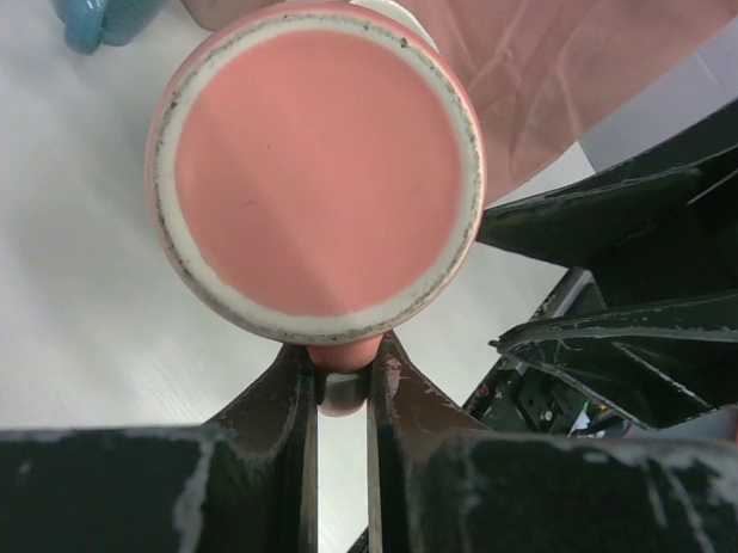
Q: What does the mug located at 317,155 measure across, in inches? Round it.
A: 2 in.
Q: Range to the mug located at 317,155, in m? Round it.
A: 0.09 m.
